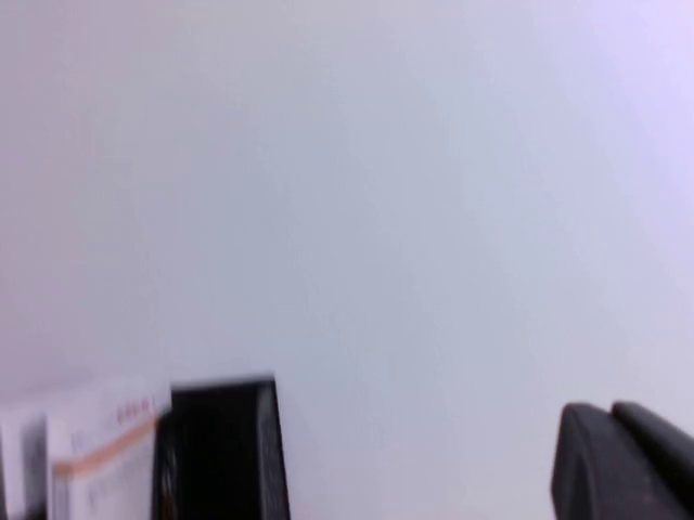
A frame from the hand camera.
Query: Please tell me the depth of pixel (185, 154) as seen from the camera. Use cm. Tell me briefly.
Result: Estimated at 52.7 centimeters.
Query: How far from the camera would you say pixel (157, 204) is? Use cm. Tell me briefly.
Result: Roughly 52.7 centimeters.
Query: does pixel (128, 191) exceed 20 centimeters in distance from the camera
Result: Yep
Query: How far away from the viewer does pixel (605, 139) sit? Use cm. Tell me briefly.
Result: About 53.6 centimeters from the camera.
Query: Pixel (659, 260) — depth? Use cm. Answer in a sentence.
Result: I'd estimate 53.6 centimeters.
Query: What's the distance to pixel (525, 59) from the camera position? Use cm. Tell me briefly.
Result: 53.5 centimeters.
